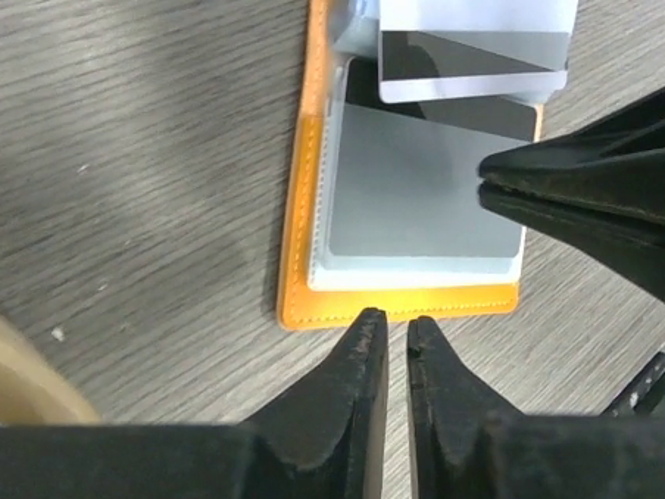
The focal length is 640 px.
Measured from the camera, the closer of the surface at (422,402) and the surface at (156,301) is the surface at (422,402).
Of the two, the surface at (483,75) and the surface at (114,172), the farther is the surface at (483,75).
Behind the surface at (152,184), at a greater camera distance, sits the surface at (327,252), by 1 inch.
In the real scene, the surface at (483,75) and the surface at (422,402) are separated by 5 inches, point to point.
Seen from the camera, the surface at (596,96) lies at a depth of 10 inches.
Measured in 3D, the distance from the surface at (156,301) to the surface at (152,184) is 1 inch.
